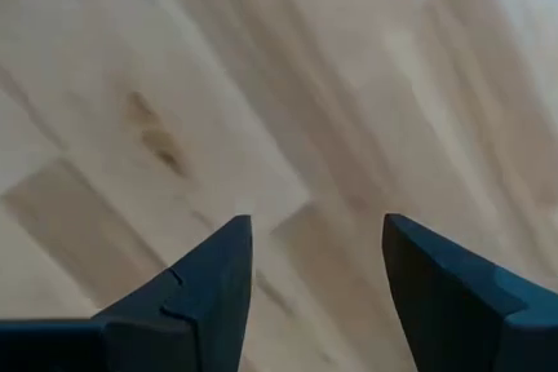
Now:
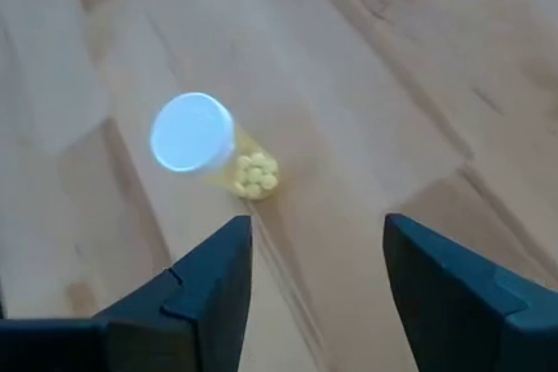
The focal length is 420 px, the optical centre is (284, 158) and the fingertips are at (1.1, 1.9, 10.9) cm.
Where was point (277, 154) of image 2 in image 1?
out of view
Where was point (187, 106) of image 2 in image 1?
out of view
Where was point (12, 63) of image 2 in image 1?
out of view
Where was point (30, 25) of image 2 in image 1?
out of view
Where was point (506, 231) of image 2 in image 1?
[94, 202]
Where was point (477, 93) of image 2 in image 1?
[67, 92]
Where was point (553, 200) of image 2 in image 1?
[123, 178]
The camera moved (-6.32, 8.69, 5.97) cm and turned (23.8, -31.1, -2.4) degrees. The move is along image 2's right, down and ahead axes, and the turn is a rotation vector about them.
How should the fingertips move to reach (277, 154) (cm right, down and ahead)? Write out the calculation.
In image 1: out of view, so can't triangulate
Estimated depth ≈ 18.6 cm
Right of the camera = (x − centre x) × depth / focal length = (277 − 284) × 18.6 / 420 = -0.3 cm
Down from the camera = (y − centre y) × depth / focal length = (154 − 158) × 18.6 / 420 = -0.2 cm
Offset = (right, down, depth) − fingertips = (-0.3, -0.2, 18.6) − (1.1, 1.9, 10.9) = (-1.4, -2.1, 7.7) cm
Between the fingers? no
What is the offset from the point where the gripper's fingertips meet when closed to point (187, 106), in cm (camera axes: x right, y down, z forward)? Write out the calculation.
In image 1: out of view, so can't triangulate
Estimated depth ≈ 13.2 cm
Right of the camera = (x − centre x) × depth / focal length = (187 − 284) × 13.2 / 420 = -3.0 cm
Down from the camera = (y − centre y) × depth / focal length = (106 − 158) × 13.2 / 420 = -1.6 cm
Offset = (right, down, depth) − fingertips = (-3.0, -1.6, 13.2) − (1.1, 1.9, 10.9) = (-4.1, -3.5, 2.3) cm
Between the fingers? no
